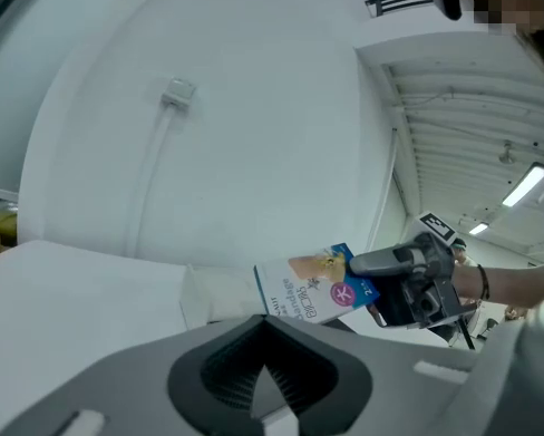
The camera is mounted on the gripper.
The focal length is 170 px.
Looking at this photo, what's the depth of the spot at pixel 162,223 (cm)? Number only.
46.5
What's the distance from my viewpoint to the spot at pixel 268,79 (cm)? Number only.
59.1
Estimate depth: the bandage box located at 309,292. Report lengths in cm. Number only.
16.1
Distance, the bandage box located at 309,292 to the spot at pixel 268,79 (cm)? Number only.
77.5
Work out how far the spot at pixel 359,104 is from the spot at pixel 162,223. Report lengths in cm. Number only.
146.7
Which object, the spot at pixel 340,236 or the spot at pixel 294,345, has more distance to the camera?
spot at pixel 340,236
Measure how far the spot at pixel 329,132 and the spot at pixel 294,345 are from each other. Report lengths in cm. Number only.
104.5
